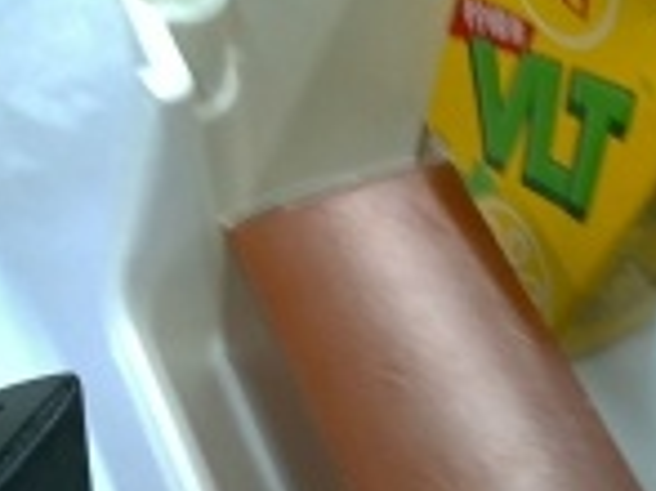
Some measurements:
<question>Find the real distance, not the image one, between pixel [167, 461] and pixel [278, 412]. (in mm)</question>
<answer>Roughly 25 mm</answer>
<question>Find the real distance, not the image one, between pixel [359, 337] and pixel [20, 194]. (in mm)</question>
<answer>Roughly 125 mm</answer>
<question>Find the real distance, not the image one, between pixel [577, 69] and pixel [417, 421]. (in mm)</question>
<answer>Roughly 72 mm</answer>
